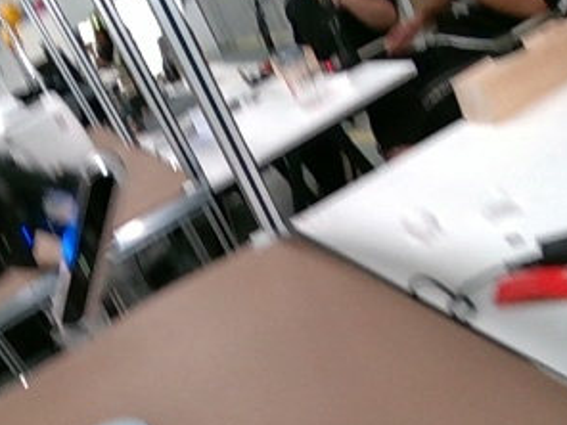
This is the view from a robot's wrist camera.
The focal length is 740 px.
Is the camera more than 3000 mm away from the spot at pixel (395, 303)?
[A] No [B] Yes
[A]
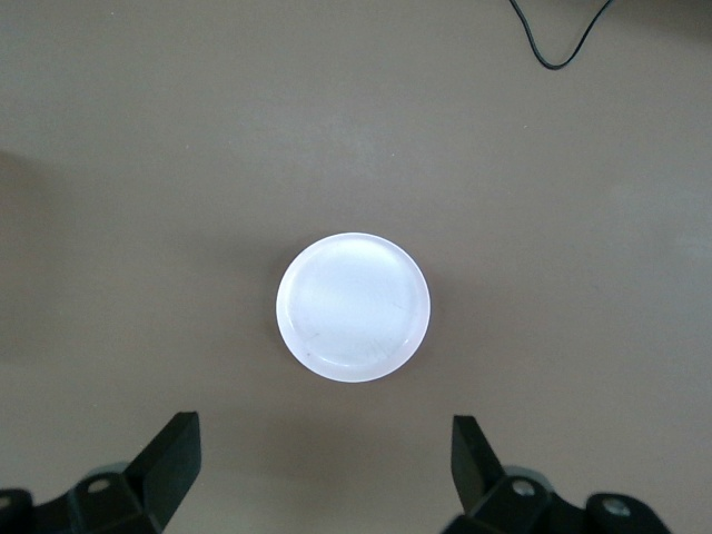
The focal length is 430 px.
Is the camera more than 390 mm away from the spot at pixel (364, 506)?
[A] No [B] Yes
[B]
